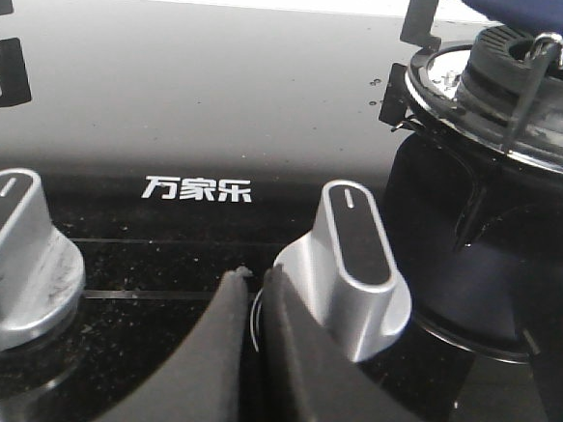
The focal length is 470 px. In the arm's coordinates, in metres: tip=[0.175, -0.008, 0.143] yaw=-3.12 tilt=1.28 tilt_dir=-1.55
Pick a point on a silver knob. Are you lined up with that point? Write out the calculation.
Silver knob: at (352, 267)
Spot straight below the gripper: (250, 384)
Offset right in the image ≈ 0.024 m
Offset up in the image ≈ 0.009 m
Image right, in the arm's axes = (cos(yaw), sin(yaw)) = (cos(-3.12), sin(-3.12)) = (-1.000, -0.022)
Image up, in the arm's axes = (-sin(yaw), cos(yaw)) = (0.022, -1.000)
Move = offset right × image right + offset up × image up = 0.024 × (-1.000, -0.022) + 0.009 × (0.022, -1.000) = (-0.024, -0.010) m
Goal = tip + move = (0.175, -0.008) + (-0.024, -0.010) = (0.151, -0.018) m
Distance to move = √((-0.024)² + (-0.010)²) = 0.026 m
Lined up (within 0.02 m)? 0.026 ≥ 0.02, so no
